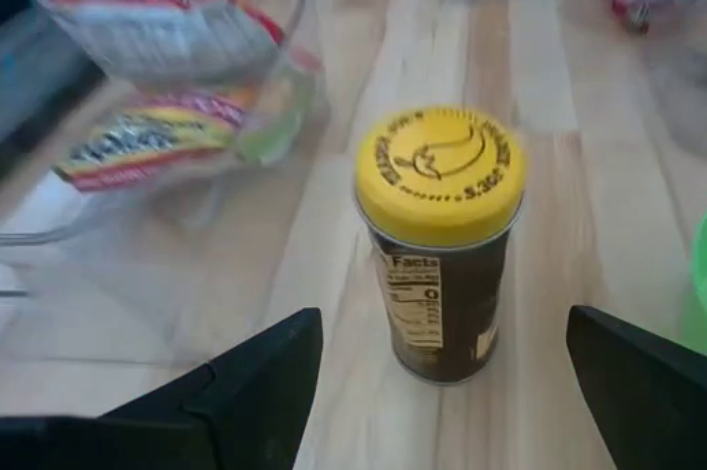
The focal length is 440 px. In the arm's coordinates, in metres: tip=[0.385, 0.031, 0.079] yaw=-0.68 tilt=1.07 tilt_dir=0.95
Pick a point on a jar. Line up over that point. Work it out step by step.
Jar: pixel (438, 246)
Where the gripper would land: (462, 449)
Offset right in the image ≈ -0.002 m
Offset up in the image ≈ 0.020 m
Image right, in the arm's axes = (cos(yaw), sin(yaw)) = (cos(-0.68), sin(-0.68)) = (0.778, -0.629)
Image up, in the arm's axes = (-sin(yaw), cos(yaw)) = (0.629, 0.778)
Move = offset right × image right + offset up × image up = -0.002 × (0.778, -0.629) + 0.020 × (0.629, 0.778) = (0.011, 0.017) m
Target = tip + move = (0.385, 0.031) + (0.011, 0.017) = (0.396, 0.048) m
Distance to move = √(0.011² + 0.017²) = 0.02025 m
Lined up to begin with (within 0.02 m)? 0.02025 ≥ 0.02, so no
